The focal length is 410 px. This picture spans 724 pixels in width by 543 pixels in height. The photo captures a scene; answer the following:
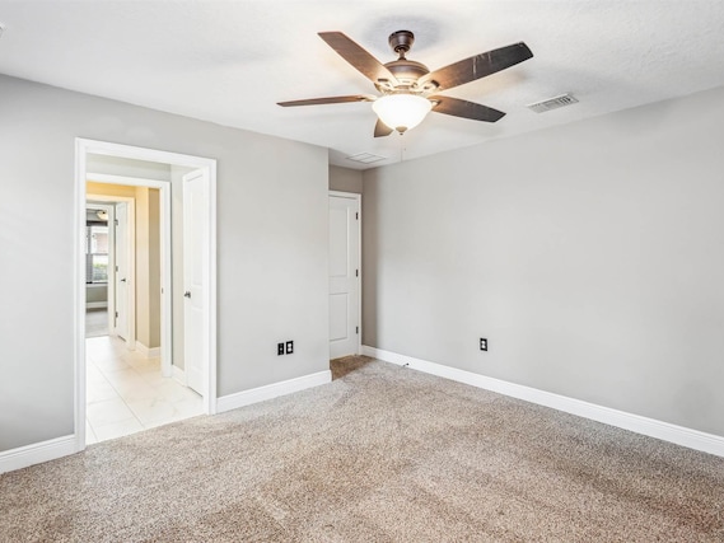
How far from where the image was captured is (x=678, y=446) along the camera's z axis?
9.23 ft

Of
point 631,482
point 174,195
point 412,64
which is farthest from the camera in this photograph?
point 174,195

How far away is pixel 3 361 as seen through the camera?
2620 mm

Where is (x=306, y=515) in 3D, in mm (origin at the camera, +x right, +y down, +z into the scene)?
(-287, 1263, 2138)

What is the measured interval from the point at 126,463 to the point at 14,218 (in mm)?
1701

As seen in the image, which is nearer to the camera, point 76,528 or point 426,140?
point 76,528

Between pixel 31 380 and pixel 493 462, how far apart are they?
9.90 ft

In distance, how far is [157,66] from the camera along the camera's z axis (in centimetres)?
245

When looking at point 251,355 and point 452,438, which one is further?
point 251,355

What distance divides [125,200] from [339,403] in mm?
4198

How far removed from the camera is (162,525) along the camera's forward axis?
2081 mm

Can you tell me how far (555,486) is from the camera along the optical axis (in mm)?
2358

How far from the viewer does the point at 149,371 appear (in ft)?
15.7

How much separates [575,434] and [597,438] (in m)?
0.14

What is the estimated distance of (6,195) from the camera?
8.56ft

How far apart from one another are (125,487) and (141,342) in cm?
358

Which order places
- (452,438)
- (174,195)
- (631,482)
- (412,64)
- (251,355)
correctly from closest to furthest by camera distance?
(412,64)
(631,482)
(452,438)
(251,355)
(174,195)

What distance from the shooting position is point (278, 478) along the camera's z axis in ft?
8.18

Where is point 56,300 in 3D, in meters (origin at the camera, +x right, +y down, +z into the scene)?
(-2.02, 0.19, 2.79)

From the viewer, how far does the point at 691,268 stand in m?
2.80

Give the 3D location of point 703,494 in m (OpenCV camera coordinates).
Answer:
(1.93, 1.26, 2.26)

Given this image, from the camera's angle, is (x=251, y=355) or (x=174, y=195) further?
(x=174, y=195)

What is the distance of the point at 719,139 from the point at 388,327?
3.57 m
